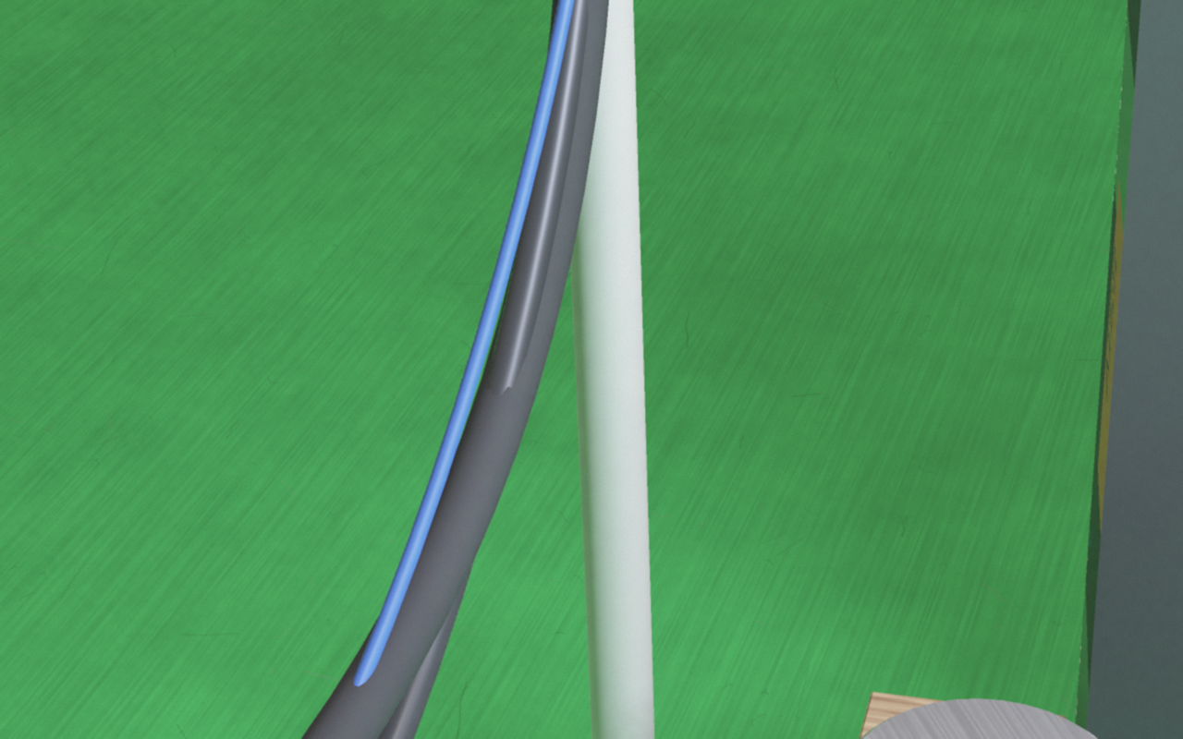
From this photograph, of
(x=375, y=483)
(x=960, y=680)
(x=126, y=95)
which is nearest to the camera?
(x=960, y=680)

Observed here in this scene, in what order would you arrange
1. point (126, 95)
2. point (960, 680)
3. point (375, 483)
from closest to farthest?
point (960, 680) < point (375, 483) < point (126, 95)

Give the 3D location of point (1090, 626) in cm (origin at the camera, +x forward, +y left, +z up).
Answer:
(72.3, -14.1, -7.3)

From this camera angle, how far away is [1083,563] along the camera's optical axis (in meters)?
0.89

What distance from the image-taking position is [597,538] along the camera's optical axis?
2.206ft

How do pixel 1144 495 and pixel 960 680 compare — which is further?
pixel 960 680

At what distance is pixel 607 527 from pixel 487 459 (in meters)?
0.10

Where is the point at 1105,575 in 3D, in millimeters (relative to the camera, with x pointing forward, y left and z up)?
(693, -139, -56)

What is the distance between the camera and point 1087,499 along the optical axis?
3.021ft

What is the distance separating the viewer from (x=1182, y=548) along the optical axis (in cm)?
68.6

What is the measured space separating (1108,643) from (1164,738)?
0.04 m

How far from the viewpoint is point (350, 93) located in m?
1.26

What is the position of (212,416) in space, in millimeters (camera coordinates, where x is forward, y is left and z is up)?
(994, 147, -18)

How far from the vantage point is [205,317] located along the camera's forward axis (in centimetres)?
106.5

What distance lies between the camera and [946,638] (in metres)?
0.85

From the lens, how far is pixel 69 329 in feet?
3.48

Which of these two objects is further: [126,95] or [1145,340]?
[126,95]

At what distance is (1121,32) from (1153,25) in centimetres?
69.9

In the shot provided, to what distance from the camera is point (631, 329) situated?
0.64 m

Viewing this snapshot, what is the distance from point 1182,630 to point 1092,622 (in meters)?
0.03

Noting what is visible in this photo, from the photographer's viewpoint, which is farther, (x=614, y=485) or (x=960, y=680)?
(x=960, y=680)

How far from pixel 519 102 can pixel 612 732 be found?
59.0 cm

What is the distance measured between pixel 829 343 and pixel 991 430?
0.294 feet
